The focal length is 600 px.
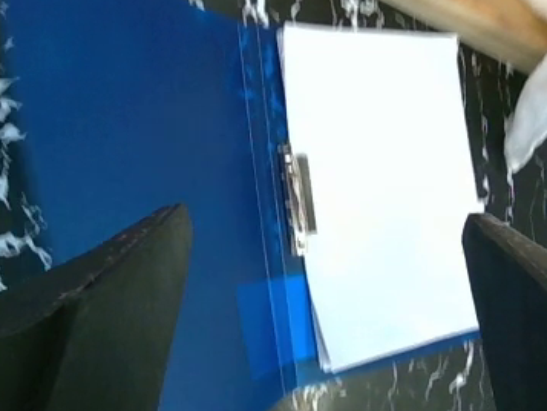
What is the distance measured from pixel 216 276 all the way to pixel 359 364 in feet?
0.52

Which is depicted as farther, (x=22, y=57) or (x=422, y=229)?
(x=422, y=229)

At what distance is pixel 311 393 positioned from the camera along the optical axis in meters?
0.52

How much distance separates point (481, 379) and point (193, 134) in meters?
0.38

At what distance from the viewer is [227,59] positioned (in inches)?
20.17

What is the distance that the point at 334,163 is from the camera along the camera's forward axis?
54.4 centimetres

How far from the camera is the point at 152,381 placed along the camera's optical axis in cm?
12.7

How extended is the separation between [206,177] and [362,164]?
0.15 meters

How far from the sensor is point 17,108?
1.439ft

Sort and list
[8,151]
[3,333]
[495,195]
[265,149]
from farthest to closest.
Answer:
[495,195] > [265,149] > [8,151] > [3,333]

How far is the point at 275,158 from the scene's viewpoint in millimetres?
519

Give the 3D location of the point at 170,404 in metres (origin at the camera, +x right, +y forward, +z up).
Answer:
(-0.073, 0.460, -0.144)

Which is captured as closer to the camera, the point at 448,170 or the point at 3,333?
the point at 3,333

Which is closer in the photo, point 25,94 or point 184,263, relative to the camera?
point 184,263

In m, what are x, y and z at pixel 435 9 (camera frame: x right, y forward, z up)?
(0.167, 0.587, 0.201)

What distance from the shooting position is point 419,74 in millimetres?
598

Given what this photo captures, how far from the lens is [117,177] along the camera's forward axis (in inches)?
18.26

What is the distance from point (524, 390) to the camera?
10.7 centimetres

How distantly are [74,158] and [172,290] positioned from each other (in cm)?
34.2

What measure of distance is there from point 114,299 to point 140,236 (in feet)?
0.08

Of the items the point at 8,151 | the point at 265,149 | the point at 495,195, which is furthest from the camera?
the point at 495,195

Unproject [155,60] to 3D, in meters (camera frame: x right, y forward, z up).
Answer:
(-0.094, 0.484, 0.117)

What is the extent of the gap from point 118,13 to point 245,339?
0.28 meters
